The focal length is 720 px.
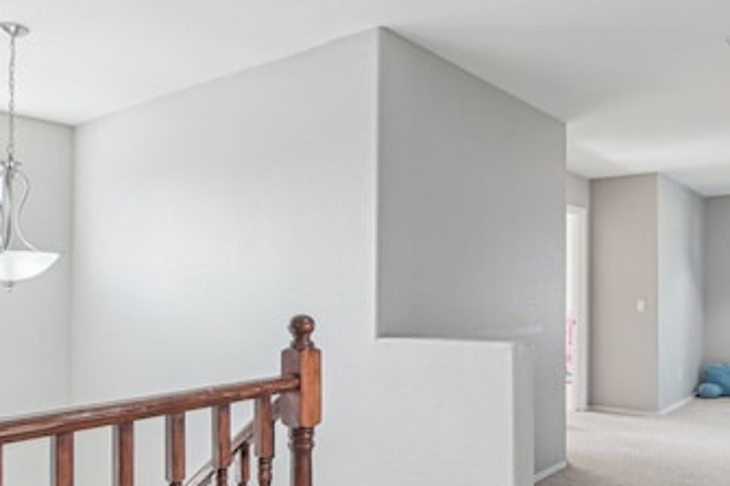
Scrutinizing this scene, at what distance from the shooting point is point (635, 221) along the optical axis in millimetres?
6838

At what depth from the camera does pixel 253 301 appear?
12.5ft

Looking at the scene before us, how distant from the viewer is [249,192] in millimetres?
3866

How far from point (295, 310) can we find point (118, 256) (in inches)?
65.3

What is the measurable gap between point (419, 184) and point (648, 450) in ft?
9.92

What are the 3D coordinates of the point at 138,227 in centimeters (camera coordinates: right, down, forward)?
(-140, -8, 457)

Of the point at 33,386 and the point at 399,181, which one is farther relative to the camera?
the point at 33,386

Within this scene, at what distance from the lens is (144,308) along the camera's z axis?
14.5 feet

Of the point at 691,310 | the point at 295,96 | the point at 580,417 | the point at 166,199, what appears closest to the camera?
the point at 295,96

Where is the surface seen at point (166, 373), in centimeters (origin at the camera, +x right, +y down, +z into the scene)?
(-116, 78, 426)

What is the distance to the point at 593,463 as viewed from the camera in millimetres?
4757

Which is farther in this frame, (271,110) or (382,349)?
(271,110)

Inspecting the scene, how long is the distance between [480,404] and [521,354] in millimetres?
260

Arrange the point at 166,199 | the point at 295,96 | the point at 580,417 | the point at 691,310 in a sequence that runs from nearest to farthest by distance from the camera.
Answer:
the point at 295,96 < the point at 166,199 < the point at 580,417 < the point at 691,310

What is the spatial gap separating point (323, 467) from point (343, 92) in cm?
177

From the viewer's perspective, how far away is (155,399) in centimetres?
156

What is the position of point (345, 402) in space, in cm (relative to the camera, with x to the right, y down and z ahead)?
(-9, 73, 326)

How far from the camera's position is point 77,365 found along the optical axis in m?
4.90

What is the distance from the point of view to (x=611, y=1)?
2.92 metres

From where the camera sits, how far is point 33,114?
484 centimetres

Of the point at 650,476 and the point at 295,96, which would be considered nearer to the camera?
the point at 295,96

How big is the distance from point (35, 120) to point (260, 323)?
236 centimetres

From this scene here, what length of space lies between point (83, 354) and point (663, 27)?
3993 mm
